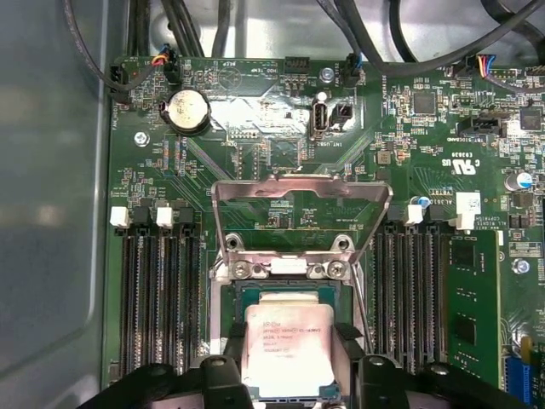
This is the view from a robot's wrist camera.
<question>The motherboard at x=281, y=128 is how far from the camera?
A. 11 in
B. 4 in
C. 18 in
D. 7 in</question>
<answer>D. 7 in</answer>
<question>How far away does point x=21, y=331 sit from the point where this was shot?
A. 4 in
B. 17 in
C. 9 in</question>
<answer>A. 4 in</answer>
<question>does the cpu cover at x=294, y=256 exceed 9 in in distance from the camera
A. Yes
B. No</question>
<answer>B. No</answer>
